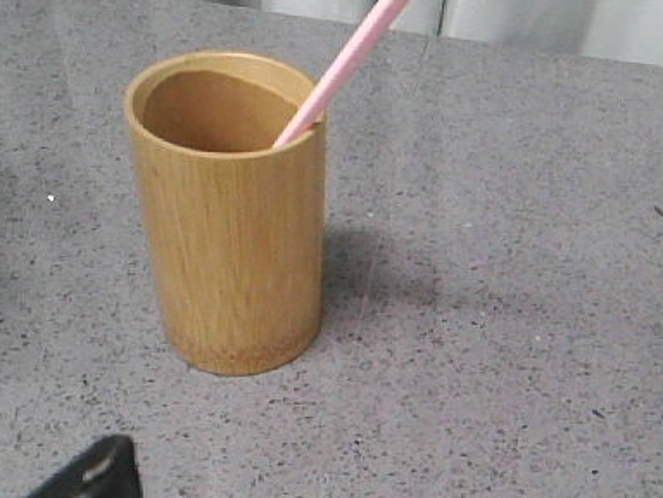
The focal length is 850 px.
Tell me by how much the spot at (0, 187) is farther from the camera than the spot at (506, 343). [centimetres] Answer: about 7.9 cm
Give me the depth of the yellow-brown bamboo cylinder at (228, 217). [centimetres] Answer: about 34.0 cm
Range to the pale pink chopstick at (353, 44) in centimetres? Answer: about 30.5 cm
